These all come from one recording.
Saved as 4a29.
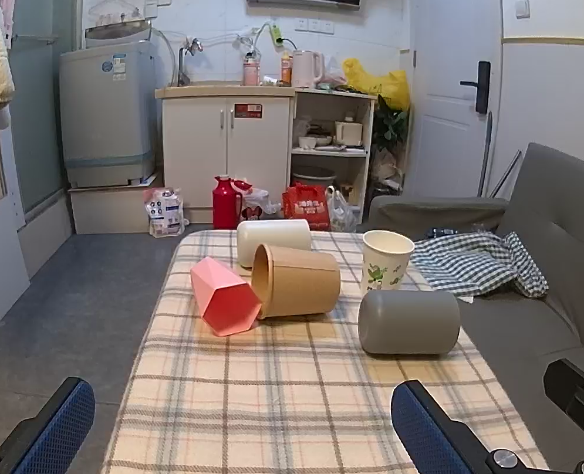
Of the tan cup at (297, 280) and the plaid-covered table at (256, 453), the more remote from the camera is the tan cup.
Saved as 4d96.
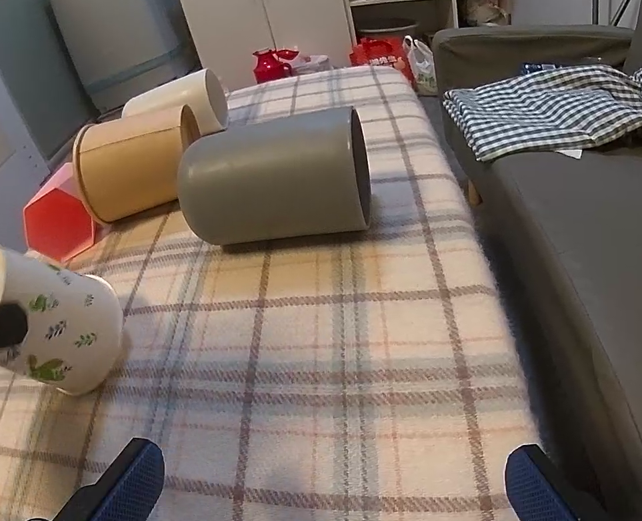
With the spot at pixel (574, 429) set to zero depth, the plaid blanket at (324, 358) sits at -23.5 cm.
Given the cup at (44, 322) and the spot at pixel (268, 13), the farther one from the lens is the spot at pixel (268, 13).
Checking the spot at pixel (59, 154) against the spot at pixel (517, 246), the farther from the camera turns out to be the spot at pixel (59, 154).
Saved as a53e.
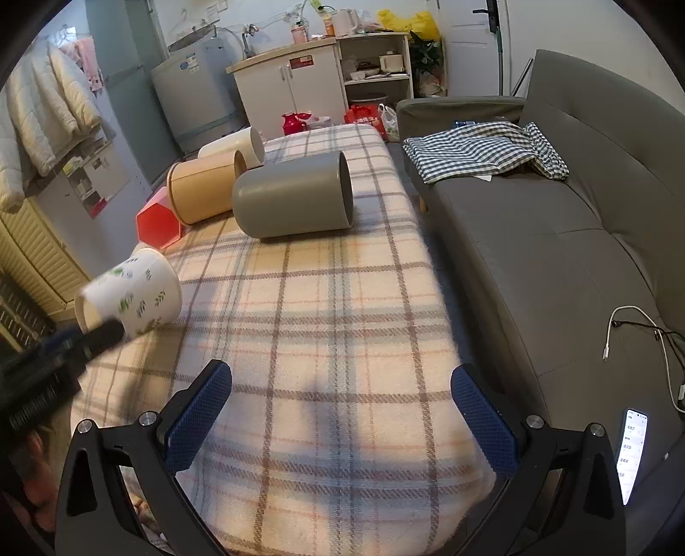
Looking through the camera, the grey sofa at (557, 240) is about 44.4 cm away.
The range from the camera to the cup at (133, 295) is 14.2 cm.
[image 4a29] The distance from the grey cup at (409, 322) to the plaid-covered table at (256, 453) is 20.1 cm.
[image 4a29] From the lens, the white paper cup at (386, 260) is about 45.0 cm away.
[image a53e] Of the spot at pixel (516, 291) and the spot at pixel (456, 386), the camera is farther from the spot at pixel (516, 291).
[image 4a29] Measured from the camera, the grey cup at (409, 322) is 35.5 cm away.
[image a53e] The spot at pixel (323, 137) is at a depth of 42.4 cm.
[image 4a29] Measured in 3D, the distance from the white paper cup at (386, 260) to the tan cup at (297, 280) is 12.8 cm.
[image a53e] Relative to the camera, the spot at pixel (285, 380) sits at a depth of 16.0 cm.
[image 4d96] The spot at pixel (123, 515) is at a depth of 7.4 cm.
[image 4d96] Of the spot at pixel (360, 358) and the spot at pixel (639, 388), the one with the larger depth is the spot at pixel (639, 388).
